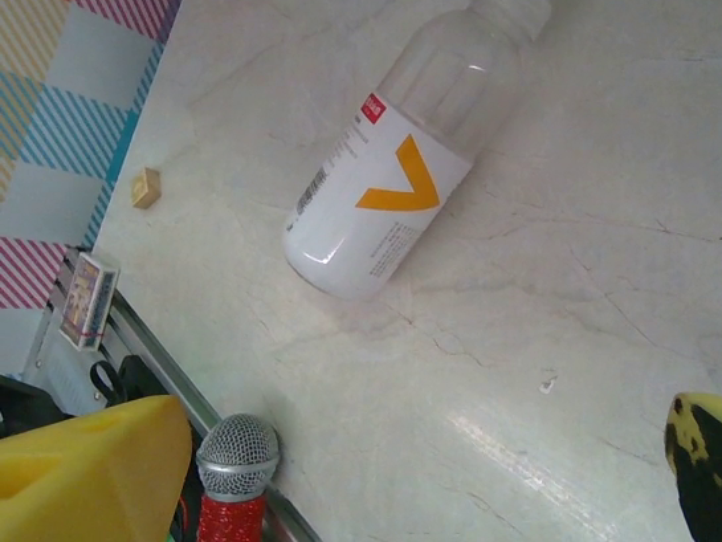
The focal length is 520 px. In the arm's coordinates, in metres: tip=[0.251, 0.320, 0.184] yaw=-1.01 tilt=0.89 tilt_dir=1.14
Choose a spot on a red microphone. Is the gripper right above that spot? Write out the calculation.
Red microphone: pixel (236, 476)
Spot straight below the gripper: (641, 381)
Offset right in the picture ≈ -0.233 m
Offset up in the picture ≈ -0.057 m
Picture right, in the arm's axes = (cos(yaw), sin(yaw)) = (cos(-1.01), sin(-1.01)) = (0.532, -0.847)
Picture up, in the arm's axes = (-sin(yaw), cos(yaw)) = (0.847, 0.532)
Move = offset right * picture right + offset up * picture up = -0.233 * (0.532, -0.847) + (-0.057) * (0.847, 0.532) = (-0.172, 0.167) m
New position = tip + move = (0.251, 0.320) + (-0.172, 0.167) = (0.079, 0.487) m
Length of the move = sqrt((-0.172)^2 + 0.167^2) = 0.240 m
Lined up (within 0.02 m)? 0.240 >= 0.02, so no
